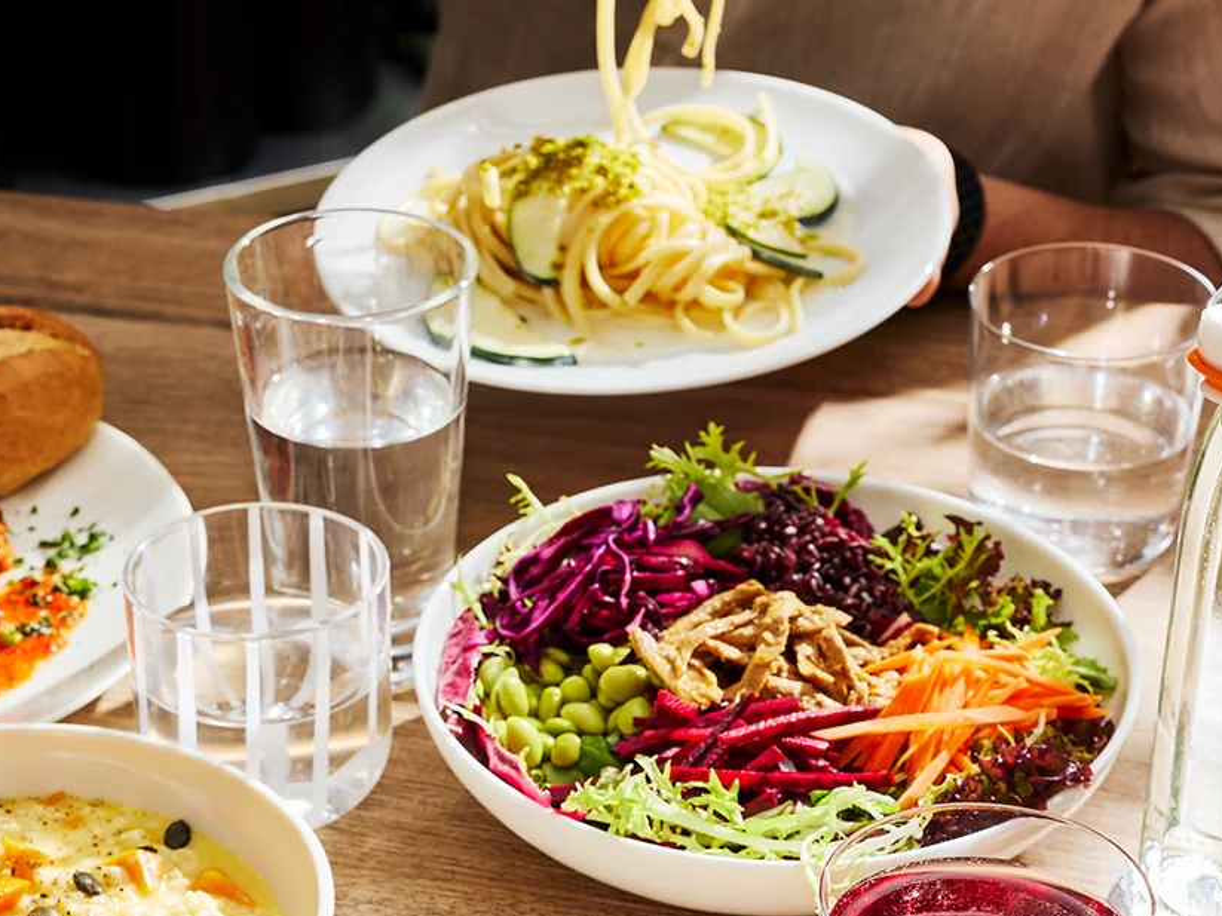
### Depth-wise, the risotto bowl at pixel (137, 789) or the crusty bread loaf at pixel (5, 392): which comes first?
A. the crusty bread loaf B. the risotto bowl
B

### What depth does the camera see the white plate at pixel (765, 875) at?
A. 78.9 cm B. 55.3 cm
A

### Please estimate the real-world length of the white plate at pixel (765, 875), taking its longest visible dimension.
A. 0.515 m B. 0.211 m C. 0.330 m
B

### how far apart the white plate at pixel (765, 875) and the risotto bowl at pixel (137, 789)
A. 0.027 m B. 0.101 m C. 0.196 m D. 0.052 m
C

